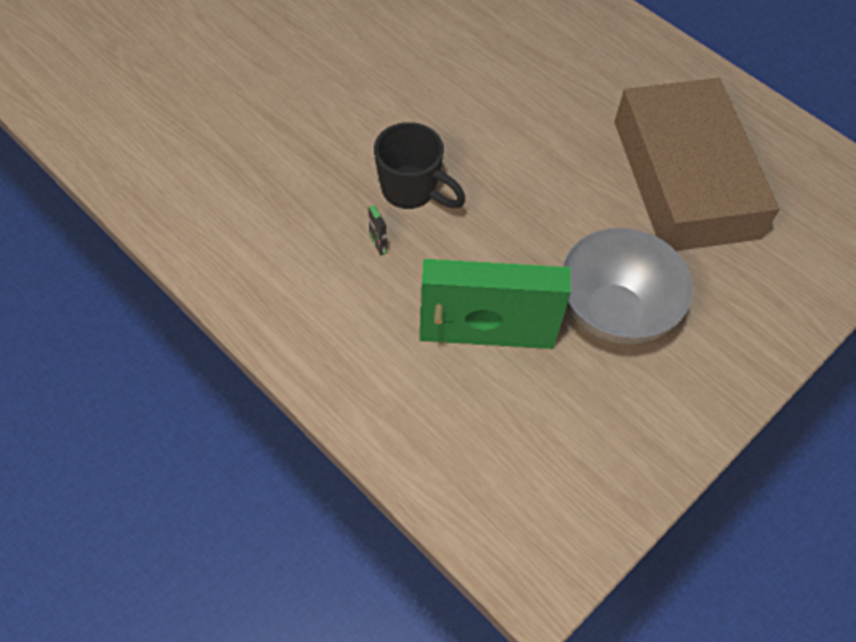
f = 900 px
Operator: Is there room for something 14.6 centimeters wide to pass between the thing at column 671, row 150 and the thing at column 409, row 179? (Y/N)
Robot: Y.
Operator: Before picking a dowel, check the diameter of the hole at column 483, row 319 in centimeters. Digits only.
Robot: 3.9
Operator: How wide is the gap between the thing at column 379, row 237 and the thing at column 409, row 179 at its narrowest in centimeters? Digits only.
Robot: 3.9
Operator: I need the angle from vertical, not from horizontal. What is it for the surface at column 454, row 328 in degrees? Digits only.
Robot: 0
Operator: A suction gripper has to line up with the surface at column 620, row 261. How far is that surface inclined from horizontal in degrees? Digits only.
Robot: 45
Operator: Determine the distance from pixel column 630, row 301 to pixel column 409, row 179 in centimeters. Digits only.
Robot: 27.7
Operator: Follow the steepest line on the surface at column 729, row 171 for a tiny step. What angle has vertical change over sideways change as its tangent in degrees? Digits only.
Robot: 0
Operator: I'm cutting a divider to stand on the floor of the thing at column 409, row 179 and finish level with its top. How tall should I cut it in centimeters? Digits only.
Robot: 6.2
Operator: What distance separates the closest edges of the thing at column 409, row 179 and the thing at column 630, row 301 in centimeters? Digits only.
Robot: 13.4
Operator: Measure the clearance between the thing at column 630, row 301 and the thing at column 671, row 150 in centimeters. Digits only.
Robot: 2.9
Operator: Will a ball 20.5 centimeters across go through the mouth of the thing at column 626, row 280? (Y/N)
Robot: N.
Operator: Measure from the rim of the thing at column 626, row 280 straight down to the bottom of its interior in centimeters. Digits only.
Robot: 5.3
